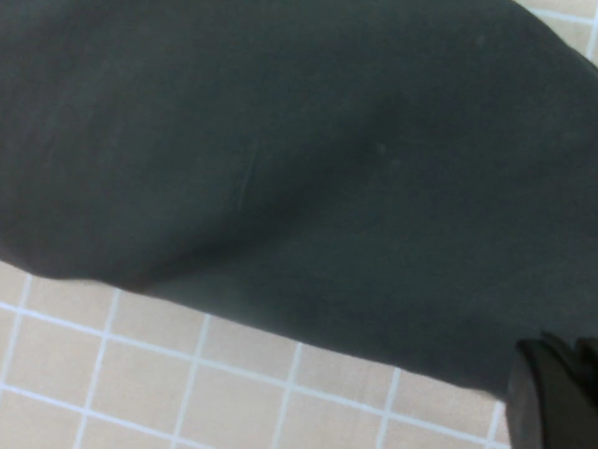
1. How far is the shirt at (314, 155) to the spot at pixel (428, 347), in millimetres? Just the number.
105
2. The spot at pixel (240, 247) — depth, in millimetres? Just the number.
275
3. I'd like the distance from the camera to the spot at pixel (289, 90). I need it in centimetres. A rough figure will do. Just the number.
27
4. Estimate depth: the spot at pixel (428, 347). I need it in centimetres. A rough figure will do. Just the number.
26
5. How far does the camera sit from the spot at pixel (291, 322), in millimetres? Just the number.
269
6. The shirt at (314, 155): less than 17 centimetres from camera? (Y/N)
N
